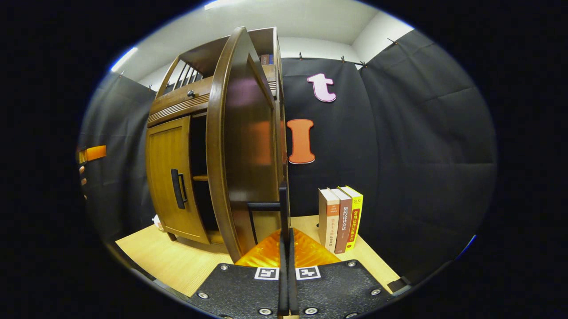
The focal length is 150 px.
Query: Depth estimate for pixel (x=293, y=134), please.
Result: It's roughly 36.2 in from the lens.
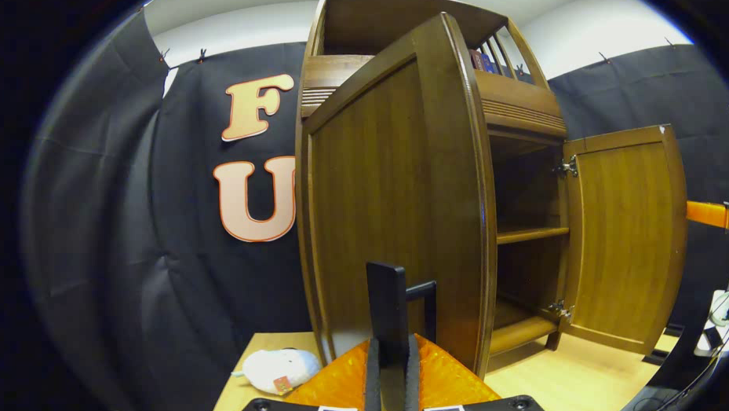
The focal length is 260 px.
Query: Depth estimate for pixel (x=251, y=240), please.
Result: It's roughly 31.8 in from the lens.
